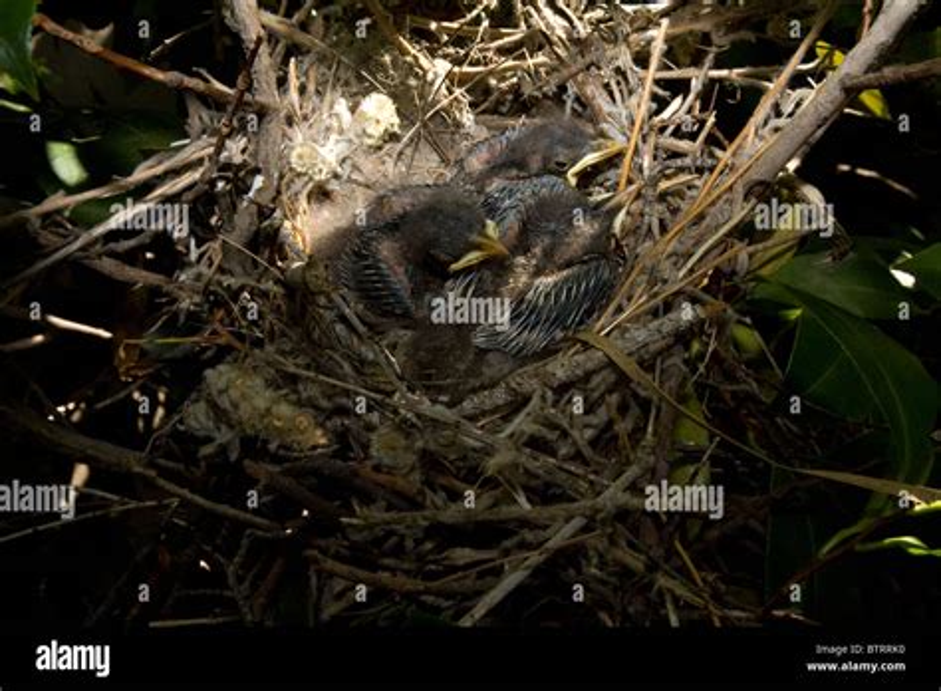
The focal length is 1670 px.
Operator: Depth of the dry stick at (582, 364) from the viewer?
Robot: About 50.3 cm
Operator: How wide is the dry stick at (582, 364), so I know how far to open the claw?
Robot: About 0.7 cm
Operator: I'd like the distance from the camera to the green leaf at (846, 284).
Robot: About 49.5 cm
Operator: Give me the longest visible dimension of the twig at (139, 66).
Robot: About 7.5 cm
Operator: From this vantage point, how far off is the nestling bird at (540, 265)?
Robot: About 56.4 cm
